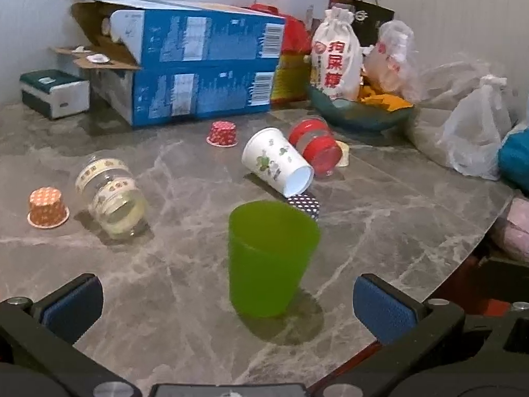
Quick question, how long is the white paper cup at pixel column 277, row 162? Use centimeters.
10.1 centimeters end to end.
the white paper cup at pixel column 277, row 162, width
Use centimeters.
It measures about 5.9 centimeters.
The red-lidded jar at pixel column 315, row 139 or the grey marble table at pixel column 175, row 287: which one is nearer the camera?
The grey marble table is in front.
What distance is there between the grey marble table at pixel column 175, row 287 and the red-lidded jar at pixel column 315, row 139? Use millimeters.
Estimated: 319 millimeters.
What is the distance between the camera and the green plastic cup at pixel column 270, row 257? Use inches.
I'd estimate 10.9 inches.
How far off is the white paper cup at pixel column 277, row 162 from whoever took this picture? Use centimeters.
Looks like 48.8 centimeters.
